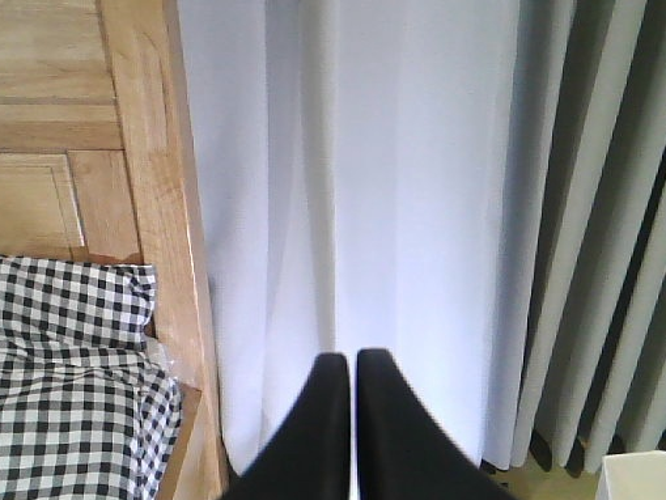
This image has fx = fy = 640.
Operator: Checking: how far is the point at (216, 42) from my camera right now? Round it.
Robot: 80 centimetres.
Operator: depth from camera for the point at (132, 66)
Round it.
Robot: 67 centimetres.
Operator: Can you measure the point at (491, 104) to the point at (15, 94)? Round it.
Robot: 54 centimetres.
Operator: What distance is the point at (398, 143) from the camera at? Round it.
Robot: 83 centimetres.
